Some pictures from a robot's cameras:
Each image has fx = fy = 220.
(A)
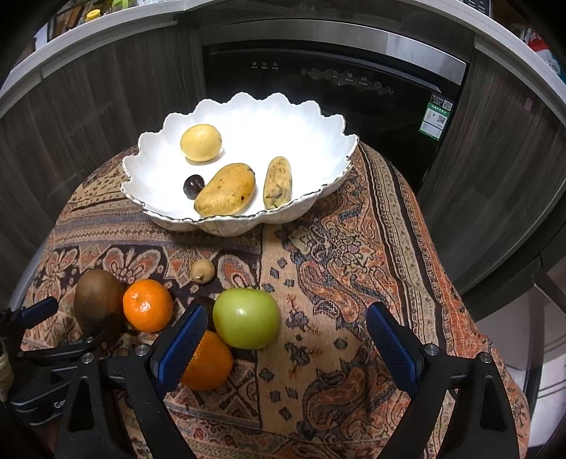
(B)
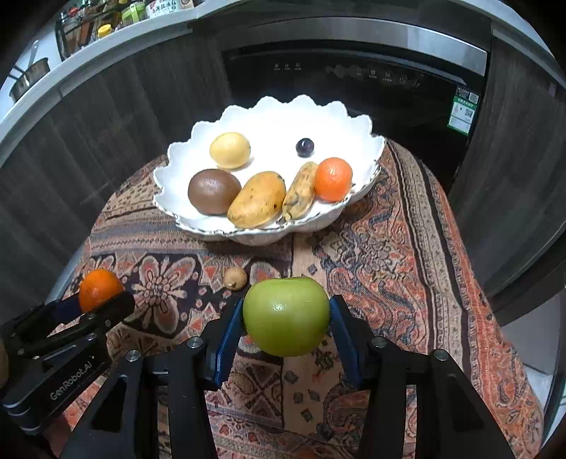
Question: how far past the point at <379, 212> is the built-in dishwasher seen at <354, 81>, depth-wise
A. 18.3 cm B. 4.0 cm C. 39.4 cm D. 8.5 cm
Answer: D

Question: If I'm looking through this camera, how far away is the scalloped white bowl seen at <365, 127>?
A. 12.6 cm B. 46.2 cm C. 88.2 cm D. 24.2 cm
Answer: D

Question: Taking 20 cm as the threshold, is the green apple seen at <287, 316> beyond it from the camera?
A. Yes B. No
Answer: B

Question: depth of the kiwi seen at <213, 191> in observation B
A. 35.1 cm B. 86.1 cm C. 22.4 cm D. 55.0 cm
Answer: C

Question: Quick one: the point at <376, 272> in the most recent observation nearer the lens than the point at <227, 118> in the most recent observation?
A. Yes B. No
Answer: A

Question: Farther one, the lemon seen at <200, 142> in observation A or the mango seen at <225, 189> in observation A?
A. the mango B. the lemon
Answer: B

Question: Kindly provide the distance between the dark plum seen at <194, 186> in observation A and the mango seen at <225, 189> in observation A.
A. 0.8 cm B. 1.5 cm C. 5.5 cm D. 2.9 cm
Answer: C

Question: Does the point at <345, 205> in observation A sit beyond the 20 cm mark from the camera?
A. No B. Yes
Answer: B

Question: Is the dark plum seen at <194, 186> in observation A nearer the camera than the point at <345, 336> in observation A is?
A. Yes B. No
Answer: B

